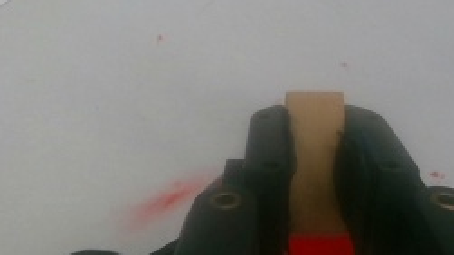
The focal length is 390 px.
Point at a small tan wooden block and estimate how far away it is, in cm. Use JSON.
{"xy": [315, 107], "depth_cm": 10.8}
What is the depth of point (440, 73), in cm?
22.7
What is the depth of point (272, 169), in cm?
8.1
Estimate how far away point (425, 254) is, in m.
0.065
